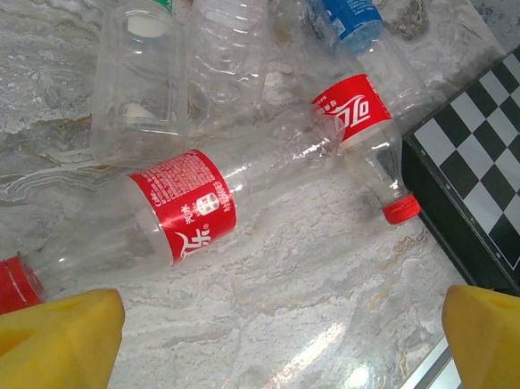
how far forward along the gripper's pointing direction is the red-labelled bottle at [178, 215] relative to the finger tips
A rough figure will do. about 10 centimeters
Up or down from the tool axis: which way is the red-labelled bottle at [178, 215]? down
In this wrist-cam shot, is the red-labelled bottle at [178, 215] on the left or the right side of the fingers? left
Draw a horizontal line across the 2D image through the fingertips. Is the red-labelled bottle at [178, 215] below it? no
